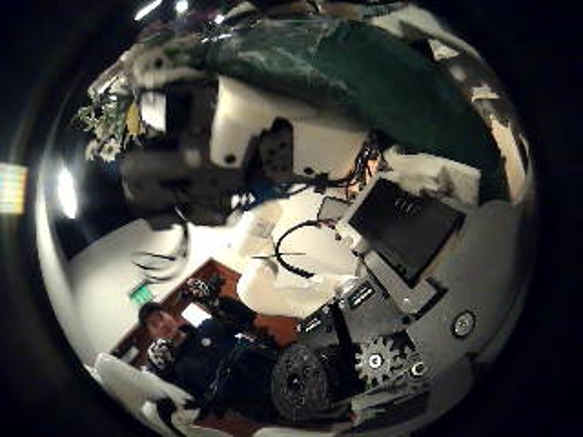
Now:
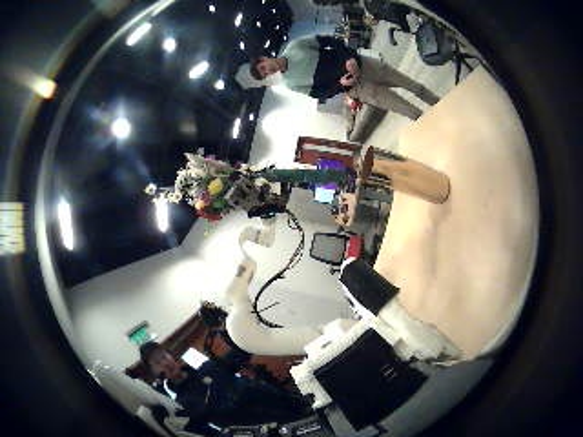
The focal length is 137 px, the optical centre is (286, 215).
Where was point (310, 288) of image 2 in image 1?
[313, 252]
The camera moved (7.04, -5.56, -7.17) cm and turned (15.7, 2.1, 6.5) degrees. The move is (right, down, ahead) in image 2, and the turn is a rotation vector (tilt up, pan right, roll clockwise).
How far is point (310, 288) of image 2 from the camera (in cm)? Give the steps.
Match in image 1: (313, 252)
Lens distortion: too large to triangulate
Estimated depth ~ 201.7 cm
